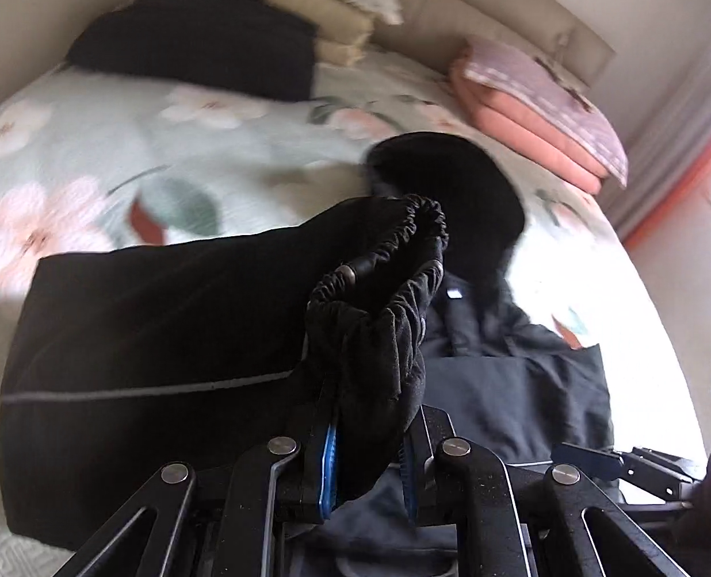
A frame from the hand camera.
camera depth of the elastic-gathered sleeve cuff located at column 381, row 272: 12.1 cm
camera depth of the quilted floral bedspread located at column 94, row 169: 31.9 cm
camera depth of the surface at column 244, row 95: 54.0 cm
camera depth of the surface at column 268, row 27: 54.9 cm
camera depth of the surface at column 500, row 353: 36.0 cm
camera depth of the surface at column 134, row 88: 44.5 cm
